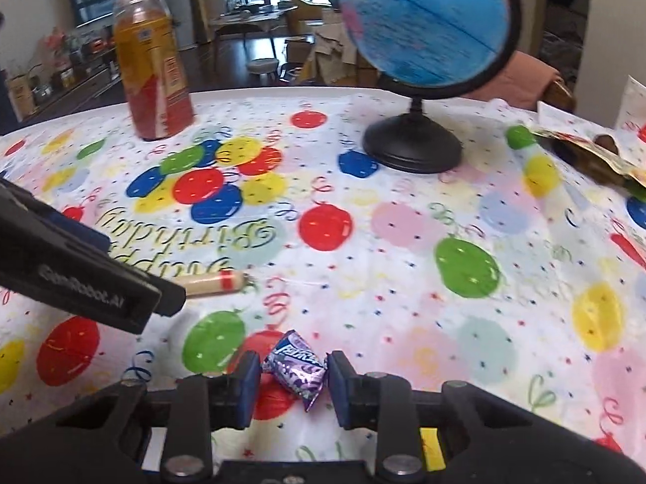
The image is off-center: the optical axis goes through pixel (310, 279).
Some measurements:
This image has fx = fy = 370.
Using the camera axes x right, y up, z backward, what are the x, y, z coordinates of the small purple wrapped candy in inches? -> (0.0, -1.6, -5.8)
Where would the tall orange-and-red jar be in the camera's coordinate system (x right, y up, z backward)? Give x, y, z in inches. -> (-5.7, 8.3, -12.8)
